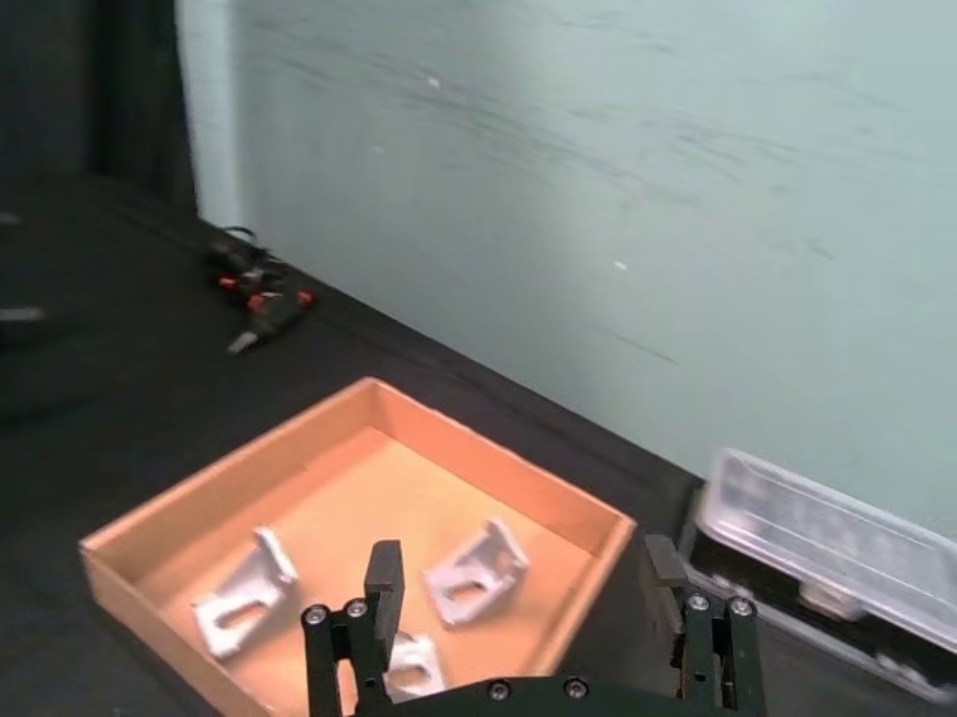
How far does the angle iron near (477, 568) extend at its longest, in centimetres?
5.5 cm
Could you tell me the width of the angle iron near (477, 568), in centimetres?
3.7 cm
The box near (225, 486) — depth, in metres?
0.323 m
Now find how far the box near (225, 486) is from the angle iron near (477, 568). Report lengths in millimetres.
147 mm
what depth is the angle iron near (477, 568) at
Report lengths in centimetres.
32.7 cm
